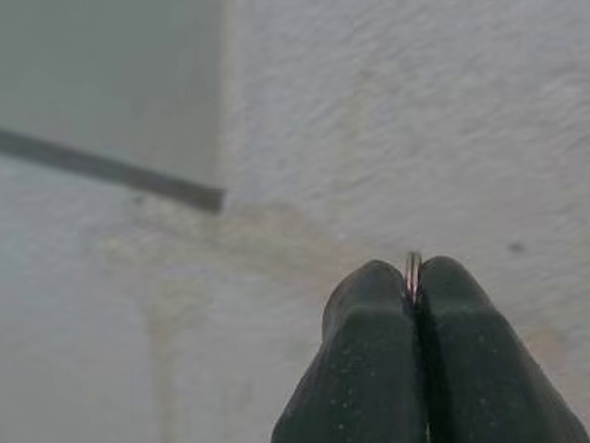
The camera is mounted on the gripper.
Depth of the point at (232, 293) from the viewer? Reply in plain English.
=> About 23.0 centimeters from the camera.
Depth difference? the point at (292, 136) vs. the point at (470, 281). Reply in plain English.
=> It's 10.4 centimeters farther away.
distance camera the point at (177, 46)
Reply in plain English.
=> The camera is 19.6 centimeters from the point at (177, 46).
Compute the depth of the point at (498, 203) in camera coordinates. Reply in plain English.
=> Somewhere near 17.1 centimeters.
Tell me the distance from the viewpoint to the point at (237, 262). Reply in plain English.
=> 22.3 centimeters or so.
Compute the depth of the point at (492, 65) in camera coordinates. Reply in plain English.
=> That's 15.7 centimeters.
